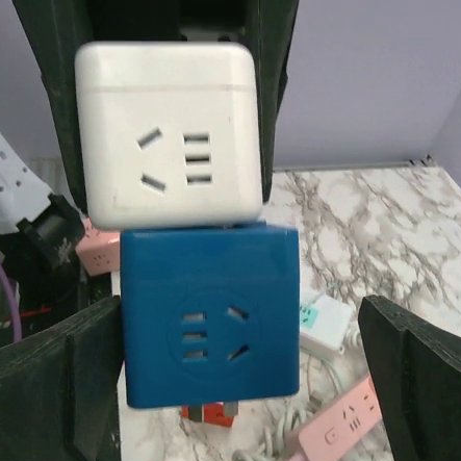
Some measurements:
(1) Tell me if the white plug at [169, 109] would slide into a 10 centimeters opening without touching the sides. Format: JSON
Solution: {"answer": true}
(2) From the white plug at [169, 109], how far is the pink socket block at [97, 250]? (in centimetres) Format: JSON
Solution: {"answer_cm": 46.0}
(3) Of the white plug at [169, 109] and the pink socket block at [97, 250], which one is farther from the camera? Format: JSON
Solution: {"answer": "pink socket block"}
